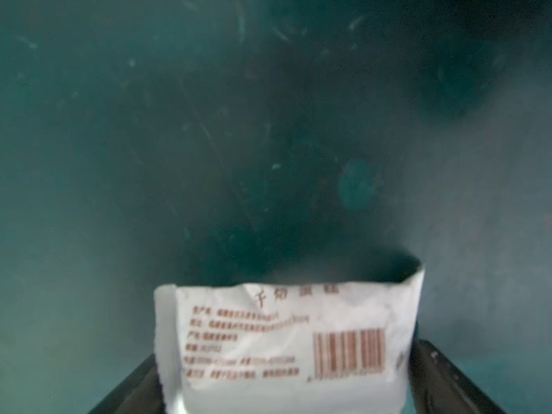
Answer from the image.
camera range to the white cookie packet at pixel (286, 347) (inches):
3
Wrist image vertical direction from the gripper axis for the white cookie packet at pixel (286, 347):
up
